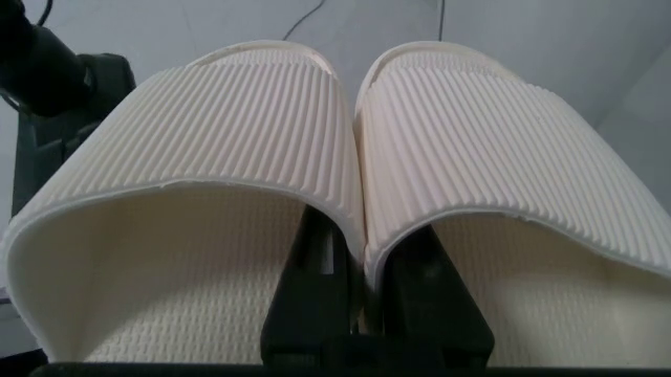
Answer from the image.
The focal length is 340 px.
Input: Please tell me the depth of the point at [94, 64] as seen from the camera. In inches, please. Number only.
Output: 15.4
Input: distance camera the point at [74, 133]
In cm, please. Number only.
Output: 36.7
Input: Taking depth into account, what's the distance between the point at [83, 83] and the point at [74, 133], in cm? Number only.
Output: 5.7
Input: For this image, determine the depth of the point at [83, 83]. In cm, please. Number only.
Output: 37.4
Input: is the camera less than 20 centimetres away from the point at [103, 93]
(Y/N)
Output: N
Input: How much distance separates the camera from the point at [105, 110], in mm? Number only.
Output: 381
